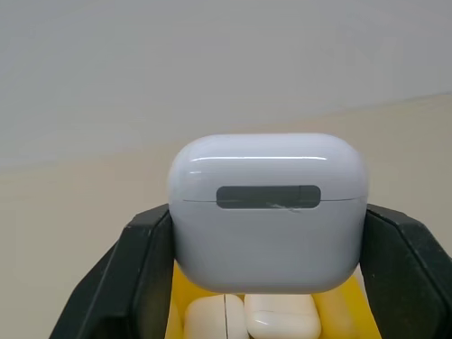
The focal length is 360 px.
Width-wise, the white case at (269, 206) comes in at 4.7 cm.
The white case at (269, 206) sits 8.3 cm from the camera.
